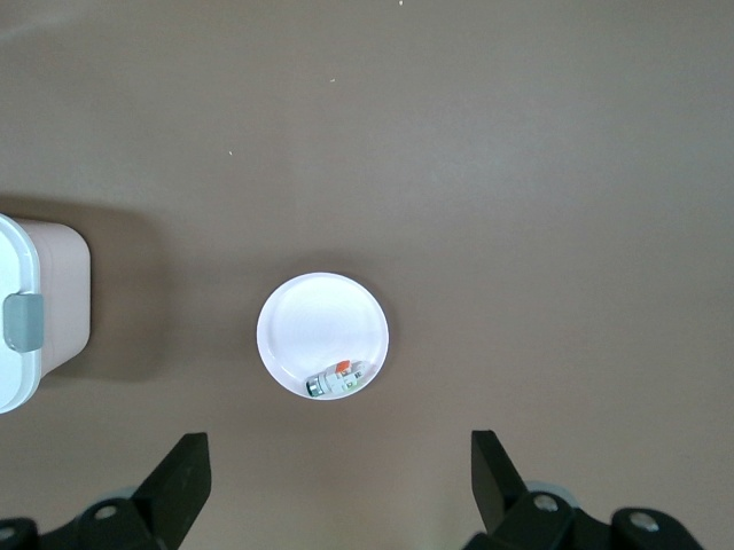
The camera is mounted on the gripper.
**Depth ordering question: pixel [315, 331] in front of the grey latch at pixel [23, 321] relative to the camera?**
No.

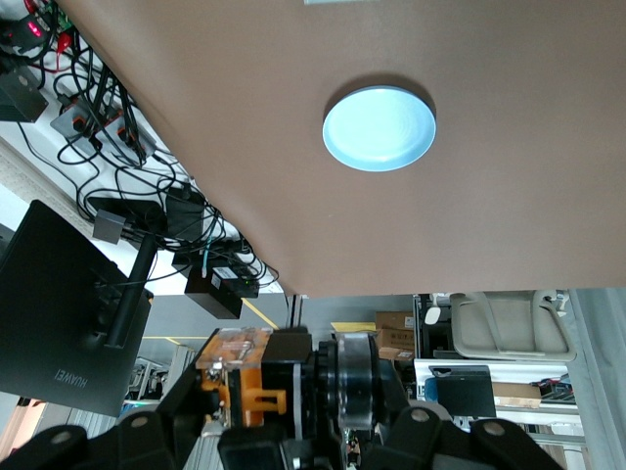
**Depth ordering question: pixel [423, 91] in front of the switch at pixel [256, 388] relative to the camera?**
No.

